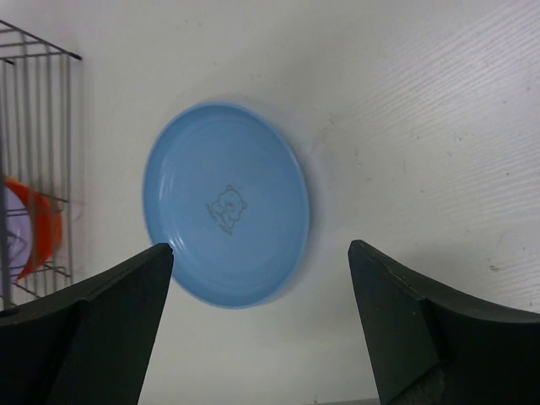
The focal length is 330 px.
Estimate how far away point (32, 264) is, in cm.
45.1
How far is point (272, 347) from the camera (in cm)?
33.6
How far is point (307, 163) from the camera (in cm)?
29.3
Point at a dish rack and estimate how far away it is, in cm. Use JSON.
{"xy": [42, 164], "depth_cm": 49.0}
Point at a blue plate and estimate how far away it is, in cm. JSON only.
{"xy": [225, 202], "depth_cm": 32.9}
